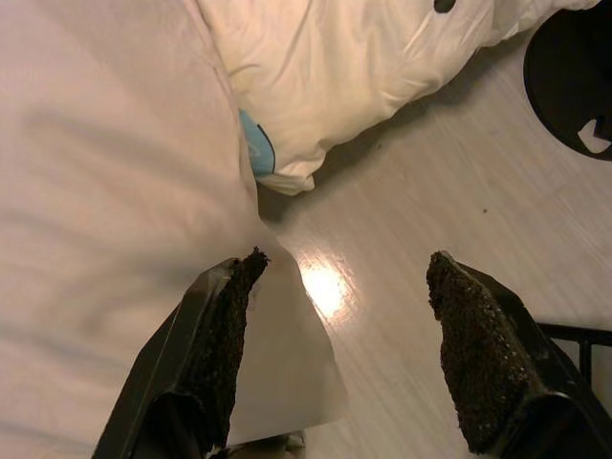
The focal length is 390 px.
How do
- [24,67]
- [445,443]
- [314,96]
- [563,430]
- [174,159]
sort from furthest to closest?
[445,443], [314,96], [174,159], [24,67], [563,430]

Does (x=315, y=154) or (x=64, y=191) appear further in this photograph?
(x=315, y=154)

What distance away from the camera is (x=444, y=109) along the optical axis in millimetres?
732

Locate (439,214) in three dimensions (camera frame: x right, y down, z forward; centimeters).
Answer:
(24.3, -1.9, 70.5)

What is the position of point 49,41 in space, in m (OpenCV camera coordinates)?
(-0.098, -0.070, 0.146)

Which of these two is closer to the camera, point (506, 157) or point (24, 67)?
point (24, 67)

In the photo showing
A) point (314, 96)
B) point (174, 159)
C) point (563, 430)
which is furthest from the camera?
point (314, 96)

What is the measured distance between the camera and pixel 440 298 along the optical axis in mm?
107

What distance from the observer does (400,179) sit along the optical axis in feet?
2.34

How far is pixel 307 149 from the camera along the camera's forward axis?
0.33 m

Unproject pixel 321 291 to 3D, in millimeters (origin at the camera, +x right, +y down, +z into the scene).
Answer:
(29, 122, 716)

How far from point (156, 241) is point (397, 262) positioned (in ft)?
1.88

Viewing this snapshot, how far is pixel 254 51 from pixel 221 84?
0.173ft

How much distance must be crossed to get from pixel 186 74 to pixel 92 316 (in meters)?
0.13

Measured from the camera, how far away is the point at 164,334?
0.07m

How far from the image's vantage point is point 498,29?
392mm

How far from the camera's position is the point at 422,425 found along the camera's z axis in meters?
0.69

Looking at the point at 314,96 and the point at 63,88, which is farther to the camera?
the point at 314,96

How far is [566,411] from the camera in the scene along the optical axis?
0.211ft

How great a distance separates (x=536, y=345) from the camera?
2.85 inches

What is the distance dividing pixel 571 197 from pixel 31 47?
841 mm

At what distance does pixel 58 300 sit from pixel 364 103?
26.8 centimetres
